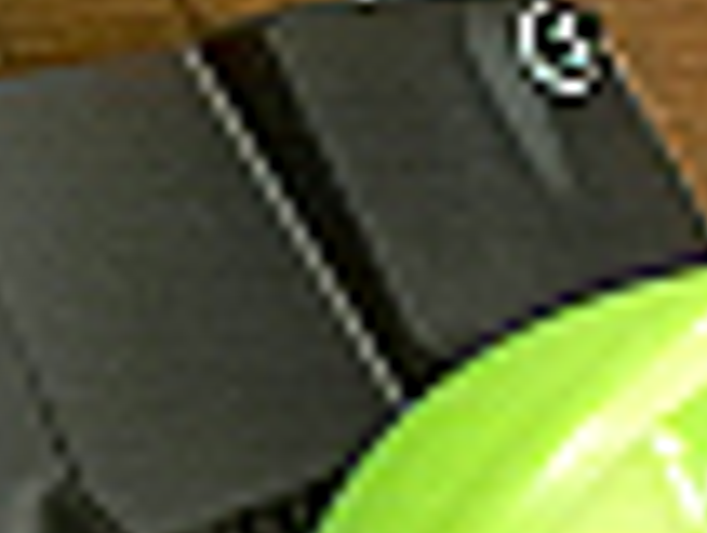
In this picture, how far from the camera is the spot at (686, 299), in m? 0.136 m
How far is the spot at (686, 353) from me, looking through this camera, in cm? 12.7 cm
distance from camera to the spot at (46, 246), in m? 0.547 m
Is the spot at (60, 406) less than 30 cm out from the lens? no
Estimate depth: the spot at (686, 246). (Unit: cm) 71.3 cm
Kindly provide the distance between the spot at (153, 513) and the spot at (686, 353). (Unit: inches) 16.0 in
